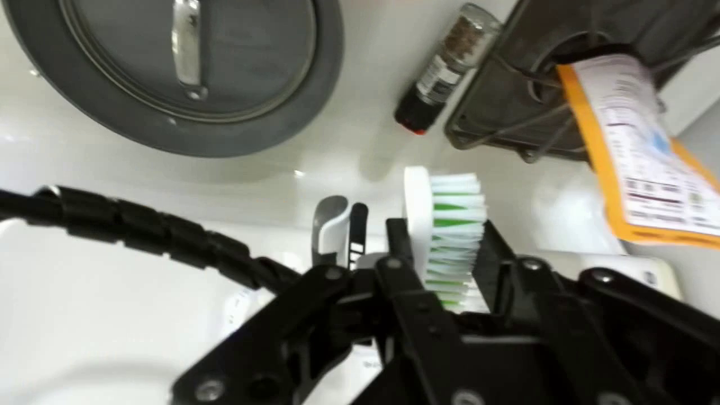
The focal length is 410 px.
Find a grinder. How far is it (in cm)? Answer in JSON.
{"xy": [444, 70], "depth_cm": 36.3}
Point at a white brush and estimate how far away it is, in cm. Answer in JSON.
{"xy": [418, 214], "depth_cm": 16.2}
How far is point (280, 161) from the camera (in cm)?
46.3
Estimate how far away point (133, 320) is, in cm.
45.0
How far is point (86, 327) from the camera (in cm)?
43.5
